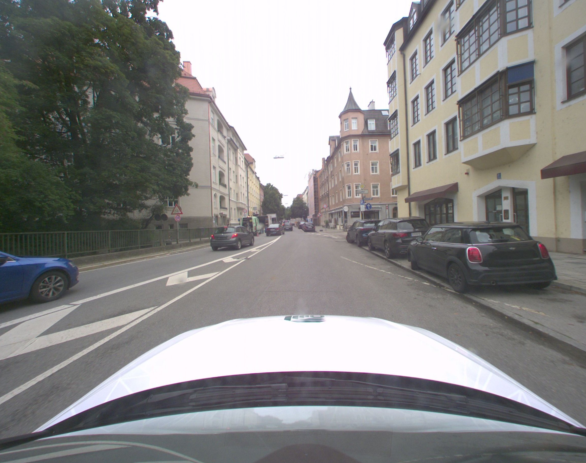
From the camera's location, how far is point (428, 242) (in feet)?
21.3

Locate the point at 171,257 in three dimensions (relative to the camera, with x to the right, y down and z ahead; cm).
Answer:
(-614, 128, 1269)

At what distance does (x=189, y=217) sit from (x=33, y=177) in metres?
19.5

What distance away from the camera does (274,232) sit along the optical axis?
96.6 ft

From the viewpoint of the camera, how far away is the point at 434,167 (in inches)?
605

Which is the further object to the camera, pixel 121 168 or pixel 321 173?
pixel 321 173

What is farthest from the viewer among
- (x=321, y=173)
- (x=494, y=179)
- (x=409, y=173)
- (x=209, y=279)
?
(x=321, y=173)

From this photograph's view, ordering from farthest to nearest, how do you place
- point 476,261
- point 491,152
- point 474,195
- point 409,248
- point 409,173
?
1. point 409,173
2. point 474,195
3. point 491,152
4. point 409,248
5. point 476,261

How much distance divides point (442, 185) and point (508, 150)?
18.0 feet

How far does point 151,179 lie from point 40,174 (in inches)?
198

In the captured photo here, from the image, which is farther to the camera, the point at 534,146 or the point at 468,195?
the point at 468,195

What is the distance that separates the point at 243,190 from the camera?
54.0 meters

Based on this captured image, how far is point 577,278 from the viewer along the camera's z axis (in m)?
5.09

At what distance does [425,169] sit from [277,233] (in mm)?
17769

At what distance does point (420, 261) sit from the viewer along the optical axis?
698 cm

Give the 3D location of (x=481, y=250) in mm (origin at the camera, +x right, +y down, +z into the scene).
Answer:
(3705, 369, 4720)

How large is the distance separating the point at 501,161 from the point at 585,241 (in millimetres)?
4161

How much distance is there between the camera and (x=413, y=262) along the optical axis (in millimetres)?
7369

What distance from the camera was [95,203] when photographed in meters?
18.8

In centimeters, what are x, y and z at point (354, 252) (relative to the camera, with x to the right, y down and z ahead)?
(304, 102, 1209)

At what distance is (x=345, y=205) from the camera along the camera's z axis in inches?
1468

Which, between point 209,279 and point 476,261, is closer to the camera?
point 476,261

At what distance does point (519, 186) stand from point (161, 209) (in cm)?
2481
